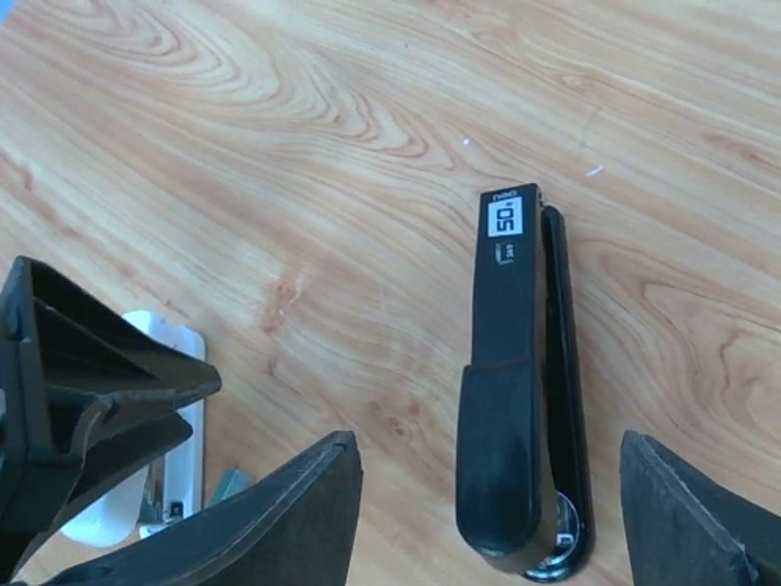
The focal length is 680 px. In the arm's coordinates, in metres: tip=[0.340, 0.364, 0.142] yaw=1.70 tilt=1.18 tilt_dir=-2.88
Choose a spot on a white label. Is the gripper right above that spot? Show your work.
White label: pixel (502, 210)
Where the gripper would land: (527, 483)
Offset right in the image: about -0.015 m
Offset up in the image: about 0.108 m
Image right, in the arm's axes = (cos(yaw), sin(yaw)) = (cos(1.70), sin(1.70)) = (-0.129, 0.992)
Image up, in the arm's axes = (-sin(yaw), cos(yaw)) = (-0.992, -0.129)
Move = offset right * image right + offset up * image up = -0.015 * (-0.129, 0.992) + 0.108 * (-0.992, -0.129) = (-0.105, -0.029) m
Goal = tip + move = (0.340, 0.364) + (-0.105, -0.029) = (0.235, 0.335) m
Length of the move = sqrt((-0.105)^2 + (-0.029)^2) = 0.109 m
Lined up (within 0.02 m)? 0.109 >= 0.02, so no
